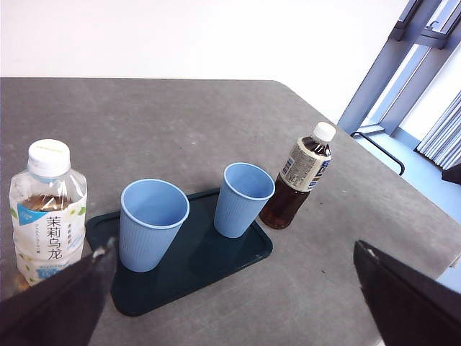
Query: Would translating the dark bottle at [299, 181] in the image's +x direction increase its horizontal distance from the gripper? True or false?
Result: True
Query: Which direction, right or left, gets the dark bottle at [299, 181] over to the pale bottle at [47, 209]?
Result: left
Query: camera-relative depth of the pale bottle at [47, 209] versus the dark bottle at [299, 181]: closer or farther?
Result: closer
